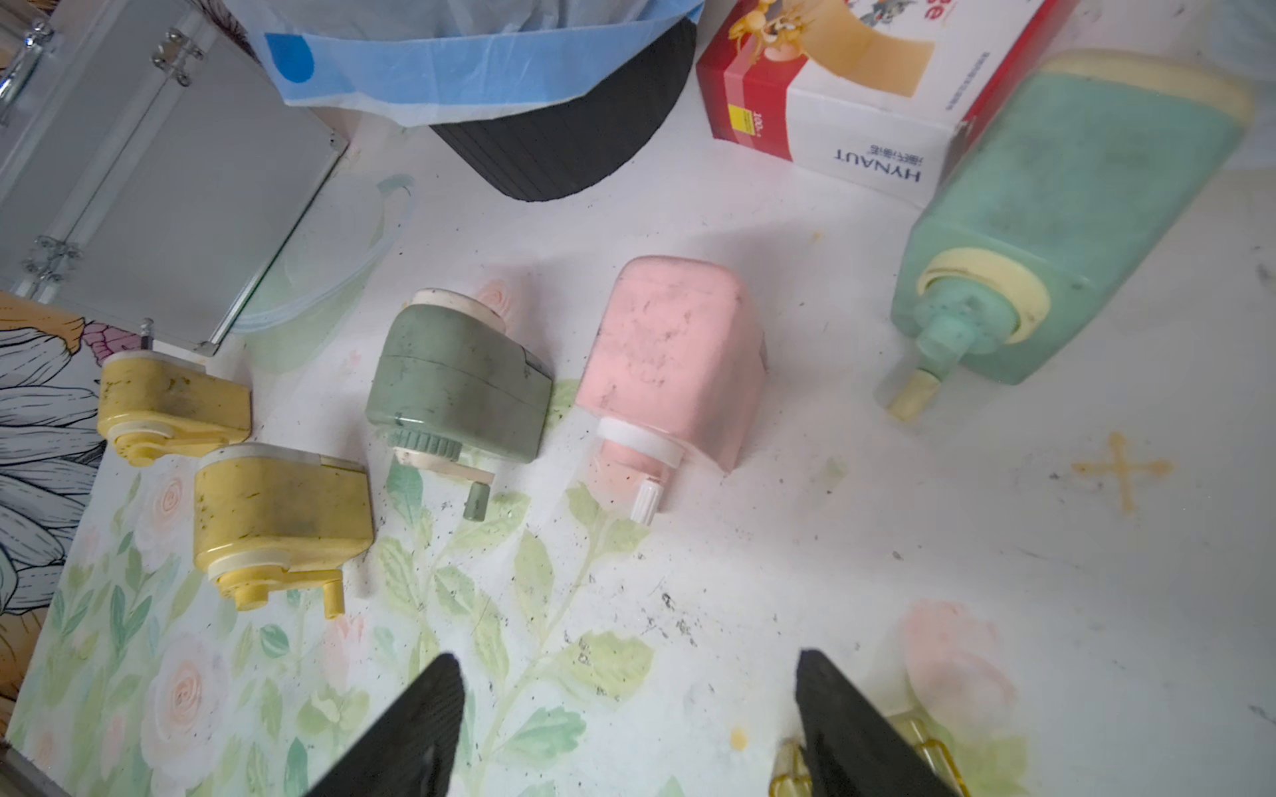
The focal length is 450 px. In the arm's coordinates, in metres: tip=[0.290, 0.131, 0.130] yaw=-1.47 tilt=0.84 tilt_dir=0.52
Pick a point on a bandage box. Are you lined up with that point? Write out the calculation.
Bandage box: pixel (861, 89)
Going straight down, the gripper lands at: (740, 612)
Offset right in the image: about 0.073 m
Offset up in the image: about 0.201 m
Image right, in the arm's axes = (cos(yaw), sin(yaw)) = (cos(-1.47), sin(-1.47)) = (0.101, -0.995)
Image up, in the arm's axes = (-sin(yaw), cos(yaw)) = (0.995, 0.101)
Move = offset right * image right + offset up * image up = 0.073 * (0.101, -0.995) + 0.201 * (0.995, 0.101) = (0.207, -0.052) m
Goal = tip + move = (0.290, 0.131) + (0.207, -0.052) = (0.497, 0.079) m
Distance to move = sqrt(0.207^2 + (-0.052)^2) = 0.213 m
Lined up (within 0.02 m)? 0.213 >= 0.02, so no
